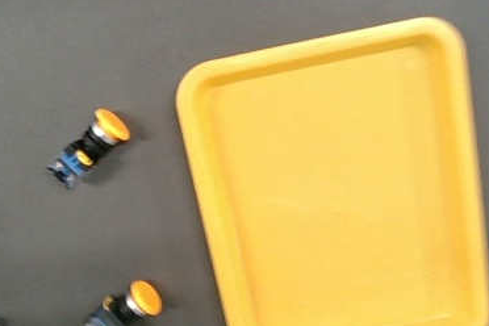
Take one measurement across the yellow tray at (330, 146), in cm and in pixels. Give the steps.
Physical size ≈ 27.2 cm
Edge pixels: (206, 230), (477, 175)
Size in pixels = √((477 − 206)² + (230 − 175)²) = 277 px
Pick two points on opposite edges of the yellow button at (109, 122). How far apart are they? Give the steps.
Physical size ≈ 3.9 cm
Edge pixels: (97, 110), (127, 140)
Size in pixels = √((127 − 97)² + (140 − 110)²) = 42 px
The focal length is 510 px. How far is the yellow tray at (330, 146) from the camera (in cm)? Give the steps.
Distance from the camera = focal length × physical size ÷ size in pixels = 510 × 27.2 ÷ 277 = 50.1 cm
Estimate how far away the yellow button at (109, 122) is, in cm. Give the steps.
Distance from the camera = focal length × physical size ÷ size in pixels = 510 × 3.9 ÷ 42 = 47.4 cm
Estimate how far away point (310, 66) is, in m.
0.488
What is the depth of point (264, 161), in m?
0.512
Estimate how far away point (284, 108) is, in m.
0.500
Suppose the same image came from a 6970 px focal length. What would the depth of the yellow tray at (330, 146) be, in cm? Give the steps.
Distance from the camera = focal length × physical size ÷ size in pixels = 6970 × 27.2 ÷ 277 = 684.4 cm
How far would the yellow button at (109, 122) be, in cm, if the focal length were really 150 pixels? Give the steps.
Distance from the camera = focal length × physical size ÷ size in pixels = 150 × 3.9 ÷ 42 = 13.9 cm
